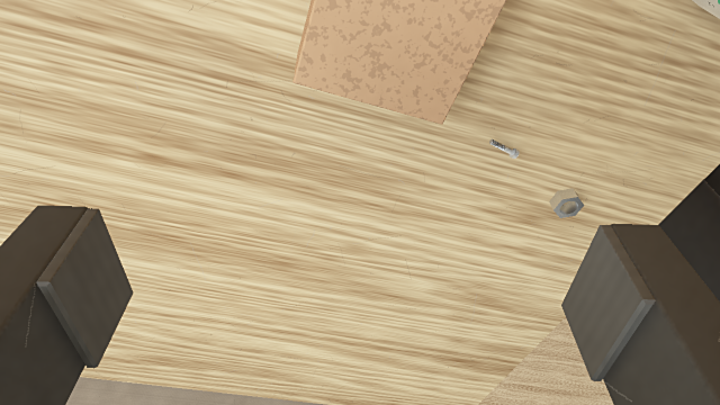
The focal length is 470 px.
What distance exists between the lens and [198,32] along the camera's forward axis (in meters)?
0.221

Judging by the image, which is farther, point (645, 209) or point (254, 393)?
point (254, 393)

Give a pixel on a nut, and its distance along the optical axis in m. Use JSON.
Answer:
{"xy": [568, 207], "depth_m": 0.298}

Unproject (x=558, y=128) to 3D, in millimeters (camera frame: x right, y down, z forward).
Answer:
(110, -41, 263)

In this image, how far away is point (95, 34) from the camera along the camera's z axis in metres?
0.220

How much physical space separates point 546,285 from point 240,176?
237mm

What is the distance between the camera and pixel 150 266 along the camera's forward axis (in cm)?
32.7

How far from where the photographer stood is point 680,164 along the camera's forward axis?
0.283 m

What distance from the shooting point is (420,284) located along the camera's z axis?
350 millimetres

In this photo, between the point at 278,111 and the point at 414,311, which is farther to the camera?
the point at 414,311

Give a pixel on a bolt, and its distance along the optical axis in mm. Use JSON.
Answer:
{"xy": [505, 149], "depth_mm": 266}

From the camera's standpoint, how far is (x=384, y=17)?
187 mm

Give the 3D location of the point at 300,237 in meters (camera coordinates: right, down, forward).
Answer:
(-0.039, 0.023, 0.313)

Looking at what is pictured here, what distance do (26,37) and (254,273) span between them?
0.623 ft

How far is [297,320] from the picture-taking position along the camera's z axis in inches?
14.75

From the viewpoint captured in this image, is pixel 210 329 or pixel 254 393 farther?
pixel 254 393

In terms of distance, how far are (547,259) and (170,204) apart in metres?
0.256

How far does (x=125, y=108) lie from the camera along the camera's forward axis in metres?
0.246

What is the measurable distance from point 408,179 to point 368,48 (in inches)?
4.09
